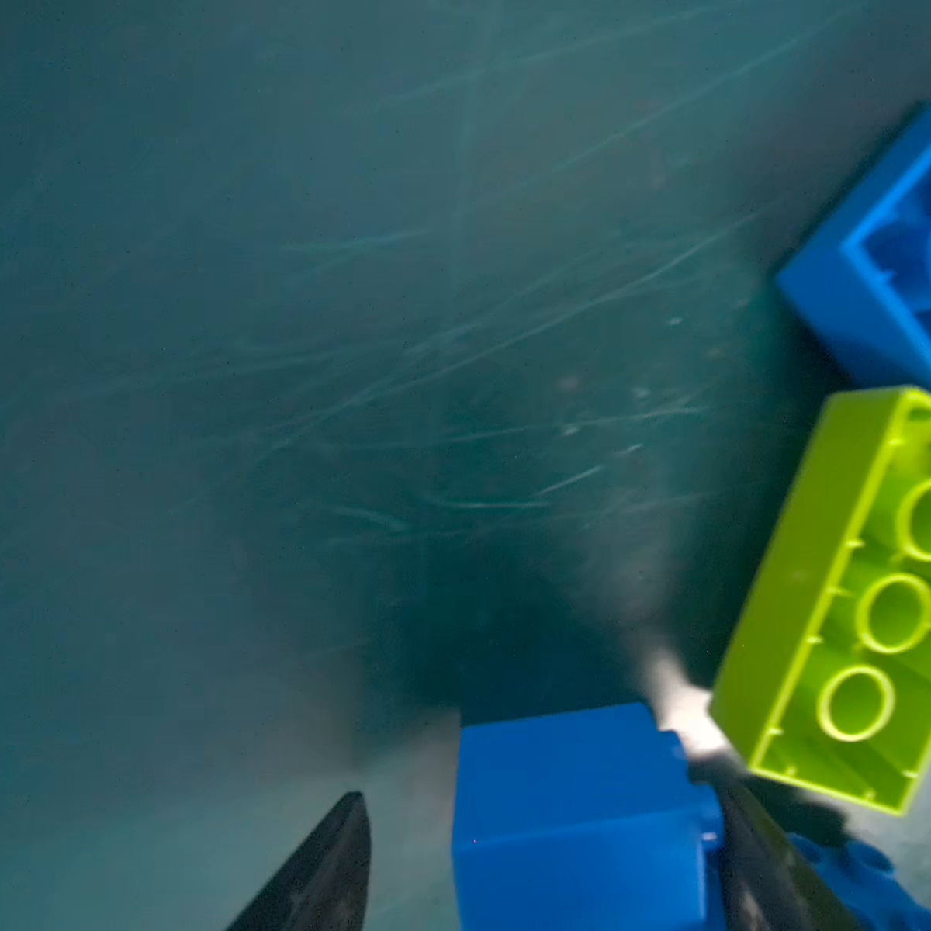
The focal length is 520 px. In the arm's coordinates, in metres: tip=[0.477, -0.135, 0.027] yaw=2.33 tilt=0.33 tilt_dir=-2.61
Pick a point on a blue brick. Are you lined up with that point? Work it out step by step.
Blue brick: at (581, 813)
Where the gripper would land: (539, 807)
Gap right in the image ≈ 0.006 m
Gap up in the image ≈ 0.009 m
Image right, in the arm's axes = (cos(yaw), sin(yaw)) = (cos(2.33), sin(2.33)) = (-0.688, 0.725)
Image up, in the arm's axes = (-sin(yaw), cos(yaw)) = (-0.725, -0.688)
Move = gap right × image right + gap up × image up = 0.006 × (-0.688, 0.725) + 0.009 × (-0.725, -0.688) = (-0.011, -0.002) m
New position = tip + move = (0.477, -0.135) + (-0.011, -0.002) = (0.466, -0.137) m
Length of the move = √((-0.011)² + (-0.002)²) = 0.011 m
Lined up (within 0.02 m)? 0.011 < 0.02, so yes
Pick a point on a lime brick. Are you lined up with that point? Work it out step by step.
Lime brick: at (878, 603)
Where the gripper would land: (539, 807)
Gap right in the image ≈ 0.061 m
Gap up in the image ≈ 0.034 m
Image right, in the arm's axes = (cos(yaw), sin(yaw)) = (cos(2.33), sin(2.33)) = (-0.688, 0.725)
Image up, in the arm's axes = (-sin(yaw), cos(yaw)) = (-0.725, -0.688)
Move = gap right × image right + gap up × image up = 0.061 × (-0.688, 0.725) + 0.034 × (-0.725, -0.688) = (-0.067, 0.021) m
New position = tip + move = (0.477, -0.135) + (-0.067, 0.021) = (0.410, -0.114) m
Length of the move = √((-0.067)² + 0.021²) = 0.070 m
Lined up (within 0.02 m)? 0.070 ≥ 0.02, so no
